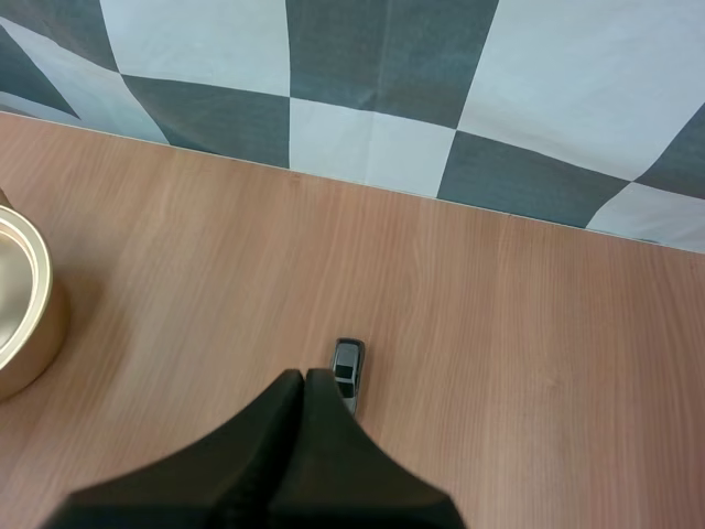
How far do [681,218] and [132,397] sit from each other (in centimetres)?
50.9

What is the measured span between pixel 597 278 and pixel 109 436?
0.455 meters

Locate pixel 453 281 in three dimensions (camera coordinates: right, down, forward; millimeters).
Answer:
(93, 12, 406)

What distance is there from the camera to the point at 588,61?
29.9cm

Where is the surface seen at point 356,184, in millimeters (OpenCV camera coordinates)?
(1, -88, 446)

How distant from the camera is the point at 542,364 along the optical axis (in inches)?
14.82

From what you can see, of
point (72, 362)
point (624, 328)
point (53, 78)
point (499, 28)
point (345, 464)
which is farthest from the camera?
point (53, 78)

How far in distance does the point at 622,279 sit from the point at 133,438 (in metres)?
0.461

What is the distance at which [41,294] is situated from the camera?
1.001 feet

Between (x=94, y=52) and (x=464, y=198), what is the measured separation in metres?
0.378

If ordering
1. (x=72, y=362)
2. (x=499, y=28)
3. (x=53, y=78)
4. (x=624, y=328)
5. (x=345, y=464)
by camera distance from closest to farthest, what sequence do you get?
(x=345, y=464)
(x=499, y=28)
(x=72, y=362)
(x=624, y=328)
(x=53, y=78)

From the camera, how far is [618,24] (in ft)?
0.908

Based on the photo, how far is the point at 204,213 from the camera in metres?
0.423

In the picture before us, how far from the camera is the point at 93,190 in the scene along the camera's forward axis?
0.428 m

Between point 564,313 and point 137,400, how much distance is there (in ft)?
1.255

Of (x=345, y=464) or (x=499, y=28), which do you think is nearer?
(x=345, y=464)

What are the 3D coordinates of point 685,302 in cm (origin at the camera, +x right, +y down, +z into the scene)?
(31.9, 3.2, 40.8)

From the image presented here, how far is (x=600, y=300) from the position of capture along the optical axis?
1.328ft

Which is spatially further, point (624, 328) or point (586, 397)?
point (624, 328)

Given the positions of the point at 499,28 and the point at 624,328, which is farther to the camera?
the point at 624,328

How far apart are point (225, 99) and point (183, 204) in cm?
11.0

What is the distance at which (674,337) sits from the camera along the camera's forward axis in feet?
1.288

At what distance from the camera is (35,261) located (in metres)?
0.317
